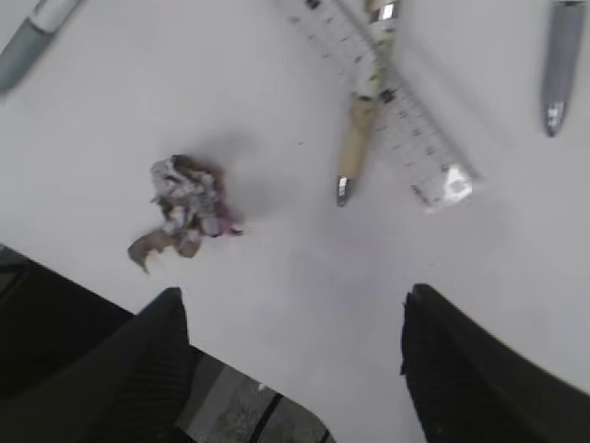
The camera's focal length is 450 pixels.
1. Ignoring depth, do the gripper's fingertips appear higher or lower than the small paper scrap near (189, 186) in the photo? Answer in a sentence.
In the photo, the gripper's fingertips appear lower than the small paper scrap near (189, 186).
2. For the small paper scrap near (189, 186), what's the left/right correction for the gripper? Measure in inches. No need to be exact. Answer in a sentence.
Taken left-right from the claw, the small paper scrap near (189, 186) is located 2 in to the left.
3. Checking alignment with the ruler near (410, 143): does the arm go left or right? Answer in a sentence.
For alignment with the ruler near (410, 143), the direction of travel is right.
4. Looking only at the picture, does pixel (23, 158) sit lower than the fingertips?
No.
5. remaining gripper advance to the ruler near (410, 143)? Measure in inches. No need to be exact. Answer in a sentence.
Counting only the direction the gripper points, the ruler near (410, 143) is ahead of the jaw tips by 4 in.
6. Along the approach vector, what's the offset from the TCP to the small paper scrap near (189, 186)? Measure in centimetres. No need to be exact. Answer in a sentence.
Along the tool axis, the small paper scrap near (189, 186) sits beyond the tool tip by 10 cm.
